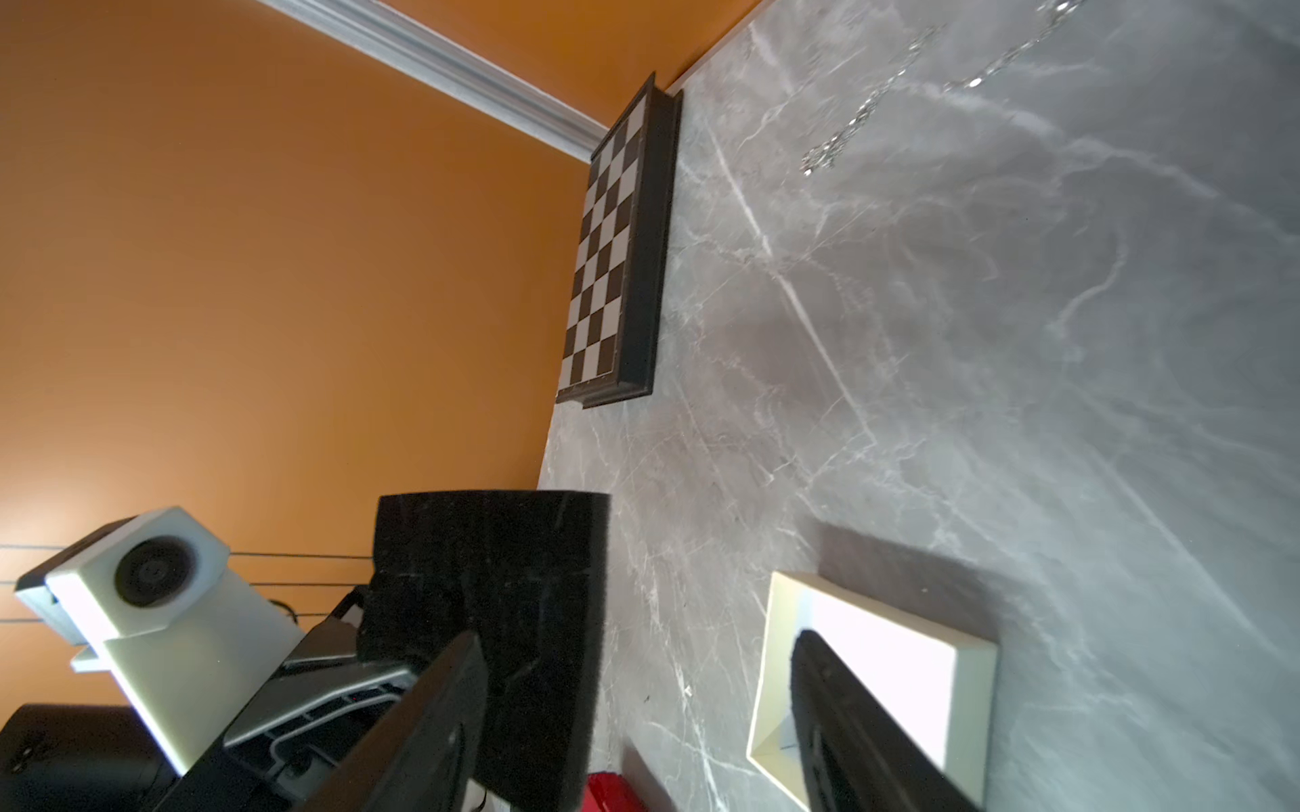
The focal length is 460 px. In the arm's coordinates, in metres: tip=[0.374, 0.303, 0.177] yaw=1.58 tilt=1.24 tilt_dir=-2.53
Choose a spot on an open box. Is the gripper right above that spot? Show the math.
Open box: at (902, 661)
Spot straight below the gripper: (1003, 644)
Error right in the picture ≈ -0.043 m
Error up in the picture ≈ -0.008 m
Picture right, in the arm's axes = (cos(yaw), sin(yaw)) = (cos(1.58), sin(1.58)) = (-0.009, 1.000)
Picture up, in the arm's axes = (-sin(yaw), cos(yaw)) = (-1.000, -0.009)
Move = error right × picture right + error up × picture up = -0.043 × (-0.009, 1.000) + (-0.008) × (-1.000, -0.009) = (0.008, -0.043) m
Target = tip + move = (0.374, 0.303) + (0.008, -0.043) = (0.382, 0.260) m
Length of the move = √(0.008² + (-0.043)²) = 0.044 m
Lined up (within 0.02 m)? 0.044 ≥ 0.02, so no
